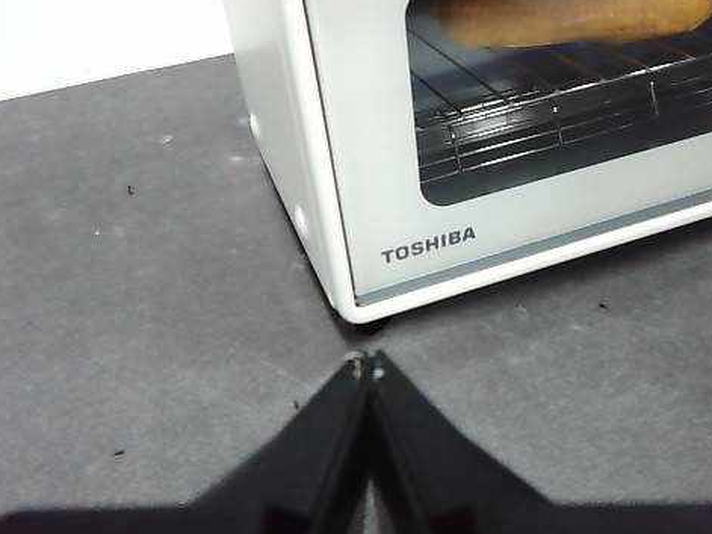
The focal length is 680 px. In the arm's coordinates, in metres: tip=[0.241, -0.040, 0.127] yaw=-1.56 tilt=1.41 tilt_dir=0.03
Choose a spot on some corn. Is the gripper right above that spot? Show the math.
Corn: at (578, 6)
Spot straight below the gripper: below the image
Offset right in the image ≈ 0.093 m
Offset up in the image ≈ 0.223 m
Image right, in the arm's axes = (cos(yaw), sin(yaw)) = (cos(-1.56), sin(-1.56)) = (0.011, -1.000)
Image up, in the arm's axes = (-sin(yaw), cos(yaw)) = (1.000, 0.011)
Move = offset right × image right + offset up × image up = 0.093 × (0.011, -1.000) + 0.223 × (1.000, 0.011) = (0.224, -0.091) m
Goal = tip + move = (0.241, -0.040) + (0.224, -0.091) = (0.465, -0.131) m
Distance to move = √(0.224² + (-0.091)²) = 0.242 m
Lined up (within 0.02 m)? 0.242 ≥ 0.02, so no
